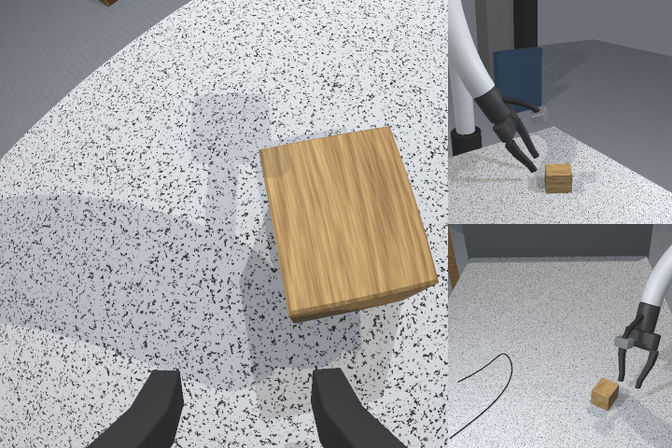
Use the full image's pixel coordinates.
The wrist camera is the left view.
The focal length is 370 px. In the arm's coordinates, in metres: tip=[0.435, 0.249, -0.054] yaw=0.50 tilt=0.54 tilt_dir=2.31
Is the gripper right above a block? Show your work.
Block: at (346, 224)
Where the gripper would land: (261, 378)
Error right in the picture ≈ 0.035 m
Error up in the picture ≈ 0.052 m
Picture right, in the arm's axes = (cos(yaw), sin(yaw)) = (cos(0.50), sin(0.50)) = (0.878, 0.479)
Picture up, in the arm's axes = (-sin(yaw), cos(yaw)) = (-0.479, 0.878)
Move = error right * picture right + error up * picture up = 0.035 * (0.878, 0.479) + 0.052 * (-0.479, 0.878) = (0.006, 0.062) m
New position = tip + move = (0.435, 0.249) + (0.006, 0.062) = (0.441, 0.311) m
Length of the move = sqrt(0.006^2 + 0.062^2) = 0.062 m
Lined up (within 0.02 m)? 0.062 >= 0.02, so no
